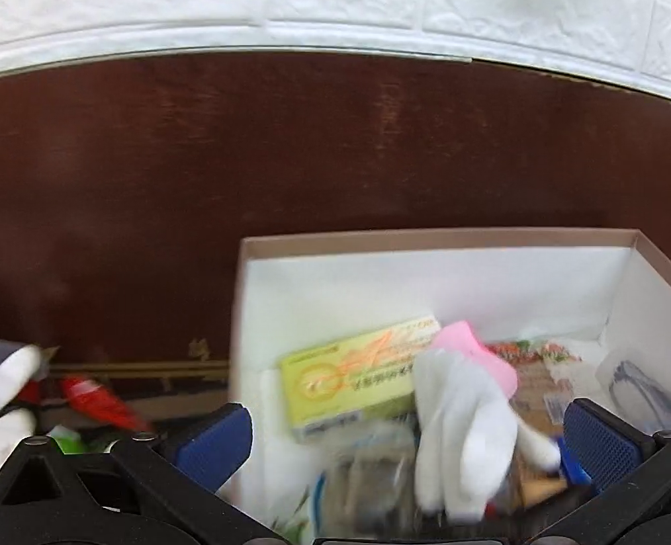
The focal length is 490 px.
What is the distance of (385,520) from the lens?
23.1cm

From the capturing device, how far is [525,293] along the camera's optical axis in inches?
14.22

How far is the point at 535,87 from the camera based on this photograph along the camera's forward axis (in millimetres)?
291

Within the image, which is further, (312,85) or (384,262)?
(384,262)

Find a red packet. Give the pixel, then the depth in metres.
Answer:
(99, 401), 0.334 metres

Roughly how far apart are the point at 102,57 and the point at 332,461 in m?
0.270

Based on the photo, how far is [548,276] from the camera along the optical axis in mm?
352

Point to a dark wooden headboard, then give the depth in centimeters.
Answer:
[323,156], 30.0 centimeters

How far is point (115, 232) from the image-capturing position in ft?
1.000

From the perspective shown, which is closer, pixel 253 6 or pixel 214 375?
pixel 253 6

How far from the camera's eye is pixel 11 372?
0.284 m

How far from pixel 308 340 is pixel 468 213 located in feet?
0.481

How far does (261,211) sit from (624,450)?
260 millimetres

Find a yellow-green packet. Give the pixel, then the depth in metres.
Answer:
(353, 375), 0.330 metres

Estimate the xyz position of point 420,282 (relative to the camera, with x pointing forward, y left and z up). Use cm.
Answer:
(34.3, -5.9, -0.7)

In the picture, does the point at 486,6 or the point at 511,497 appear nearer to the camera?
the point at 511,497

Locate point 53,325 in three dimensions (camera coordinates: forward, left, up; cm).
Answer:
(33.4, 21.8, -3.8)

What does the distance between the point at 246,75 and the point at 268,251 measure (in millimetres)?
109

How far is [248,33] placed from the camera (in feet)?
0.916

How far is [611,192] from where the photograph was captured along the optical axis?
1.111 ft
